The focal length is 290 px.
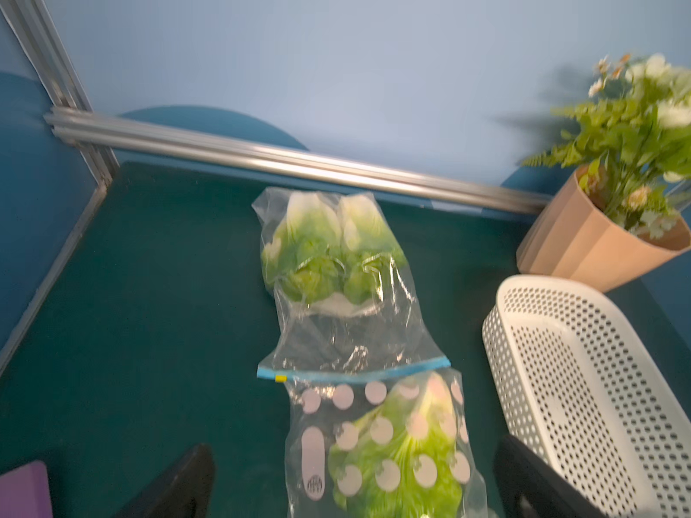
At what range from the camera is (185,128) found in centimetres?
50.3

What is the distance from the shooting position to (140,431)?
1.021ft

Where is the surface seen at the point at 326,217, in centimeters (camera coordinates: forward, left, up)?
(43.1, 2.7, 5.4)

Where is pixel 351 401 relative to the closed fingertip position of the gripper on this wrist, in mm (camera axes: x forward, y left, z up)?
(239, -6, -100)

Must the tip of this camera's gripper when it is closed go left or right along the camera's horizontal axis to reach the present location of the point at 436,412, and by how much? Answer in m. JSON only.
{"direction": "right", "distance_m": 0.102}

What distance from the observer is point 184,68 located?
0.442 meters

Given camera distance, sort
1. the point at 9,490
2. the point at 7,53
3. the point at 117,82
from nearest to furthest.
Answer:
the point at 9,490, the point at 7,53, the point at 117,82

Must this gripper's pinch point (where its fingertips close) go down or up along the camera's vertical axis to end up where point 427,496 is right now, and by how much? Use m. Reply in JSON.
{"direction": "down", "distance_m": 0.162}

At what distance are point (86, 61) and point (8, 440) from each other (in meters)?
0.450

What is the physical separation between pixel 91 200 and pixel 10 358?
253 millimetres

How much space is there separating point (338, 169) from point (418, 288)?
0.793 ft

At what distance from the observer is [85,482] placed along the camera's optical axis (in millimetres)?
278

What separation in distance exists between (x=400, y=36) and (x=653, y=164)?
1.298 ft

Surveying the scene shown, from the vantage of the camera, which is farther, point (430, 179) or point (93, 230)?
point (430, 179)

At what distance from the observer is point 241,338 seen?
39.3cm

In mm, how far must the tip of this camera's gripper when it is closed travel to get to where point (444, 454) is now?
264

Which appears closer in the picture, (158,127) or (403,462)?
(403,462)

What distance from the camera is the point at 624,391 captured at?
1.397 feet

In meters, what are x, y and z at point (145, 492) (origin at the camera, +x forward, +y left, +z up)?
(0.068, 0.049, -0.054)

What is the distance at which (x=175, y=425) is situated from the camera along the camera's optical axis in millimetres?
320

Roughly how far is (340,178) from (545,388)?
466 mm

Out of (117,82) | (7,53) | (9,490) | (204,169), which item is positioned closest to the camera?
(9,490)

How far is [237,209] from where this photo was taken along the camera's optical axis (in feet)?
1.721

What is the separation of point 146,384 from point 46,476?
0.104m

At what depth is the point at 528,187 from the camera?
606 millimetres

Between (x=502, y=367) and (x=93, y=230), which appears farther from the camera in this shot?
(x=93, y=230)

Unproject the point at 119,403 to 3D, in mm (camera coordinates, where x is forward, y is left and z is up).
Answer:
(323, 256, -154)
